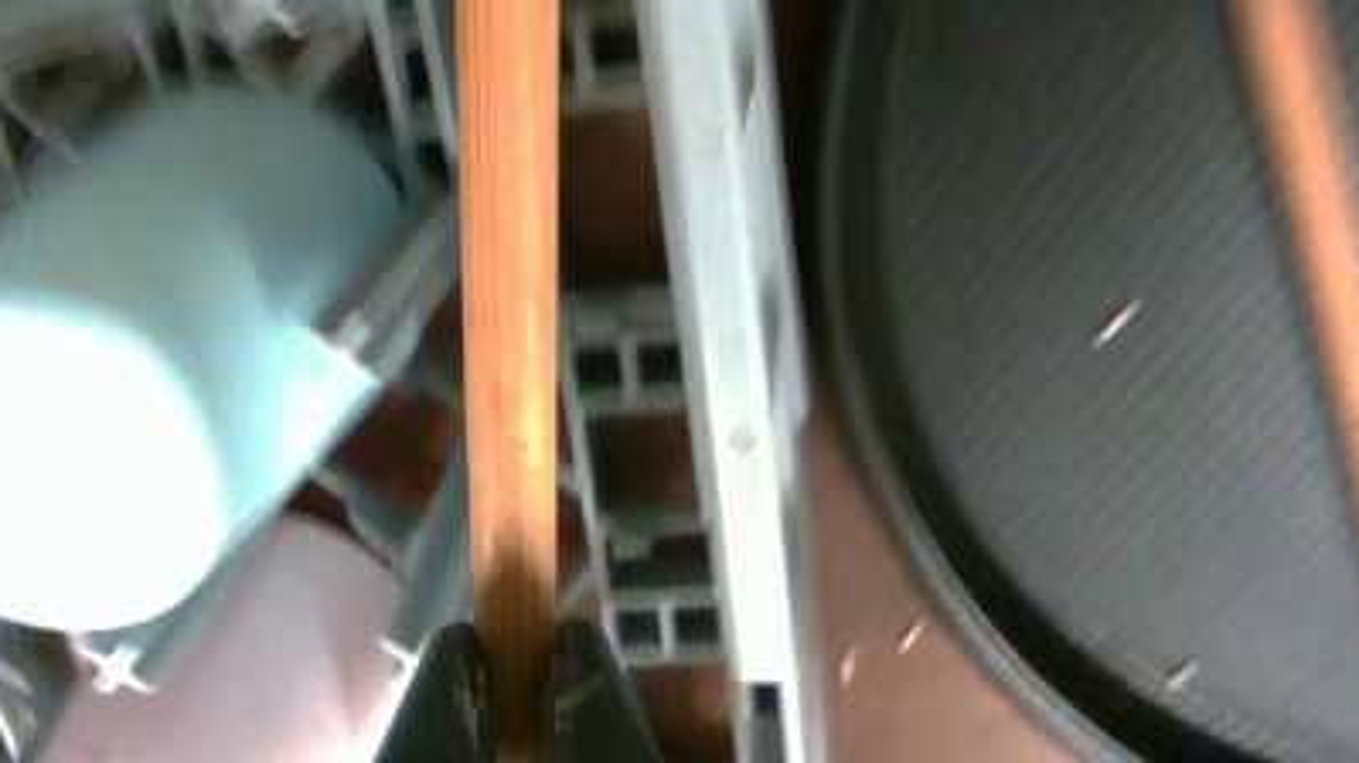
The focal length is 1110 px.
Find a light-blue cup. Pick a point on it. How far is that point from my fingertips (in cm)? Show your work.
Where the fingertips would meet: pixel (520, 680), depth ≈ 9.5 cm
Light-blue cup: pixel (100, 393), depth ≈ 15.1 cm
Forward = object depth - fingertip depth = 15.1 - 9.5 = 5.6 cm
Right of the fingertips ≈ -5.8 cm
Down from the fingertips ≈ -1.9 cm
Straight-line distance = √(forward² + right² + down²) = √(5.6² + (-5.8)² + (-1.9)²) = 8.3 cm
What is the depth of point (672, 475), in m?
0.257
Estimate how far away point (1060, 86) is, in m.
0.219
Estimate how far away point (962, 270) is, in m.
0.235
